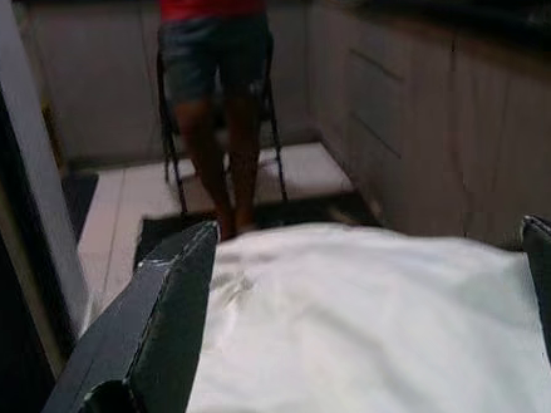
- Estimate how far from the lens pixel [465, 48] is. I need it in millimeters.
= 1023
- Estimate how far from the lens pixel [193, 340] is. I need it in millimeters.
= 95
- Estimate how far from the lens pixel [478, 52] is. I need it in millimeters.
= 975
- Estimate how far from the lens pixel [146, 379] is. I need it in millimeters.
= 74
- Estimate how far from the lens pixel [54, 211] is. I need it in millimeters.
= 1169
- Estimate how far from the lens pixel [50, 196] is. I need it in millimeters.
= 1153
